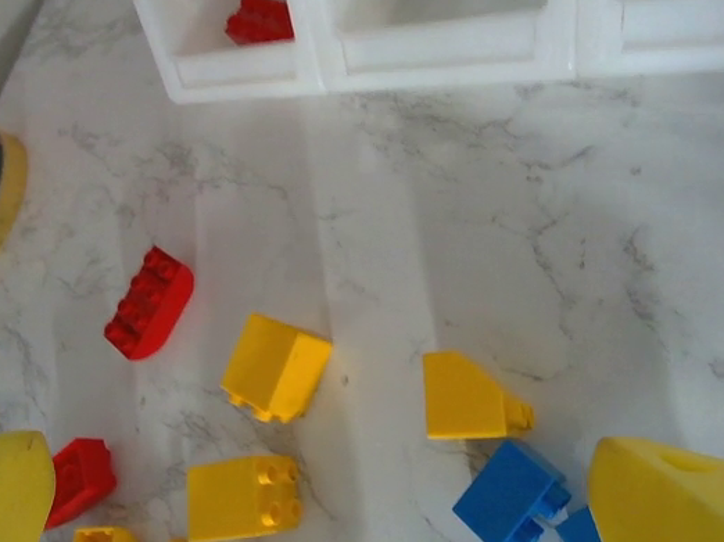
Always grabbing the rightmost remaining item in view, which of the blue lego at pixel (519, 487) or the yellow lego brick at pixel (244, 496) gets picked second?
the yellow lego brick
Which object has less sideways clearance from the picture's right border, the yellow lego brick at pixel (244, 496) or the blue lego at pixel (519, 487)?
the blue lego
